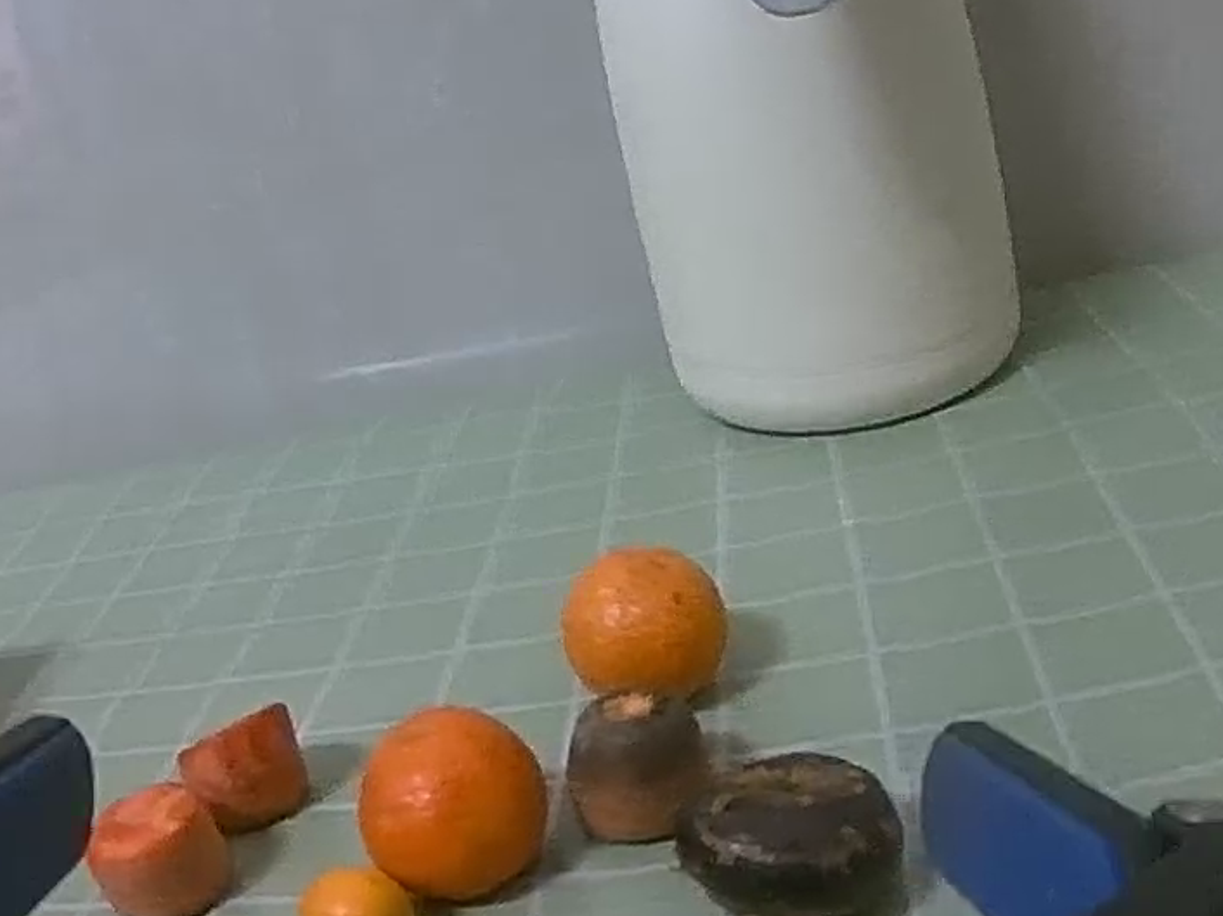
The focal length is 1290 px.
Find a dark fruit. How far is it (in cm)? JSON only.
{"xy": [633, 769], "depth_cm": 24.4}
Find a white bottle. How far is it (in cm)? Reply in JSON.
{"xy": [797, 90], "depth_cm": 36.8}
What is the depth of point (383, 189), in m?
0.536
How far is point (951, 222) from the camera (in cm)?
38.7
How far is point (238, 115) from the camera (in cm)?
53.7
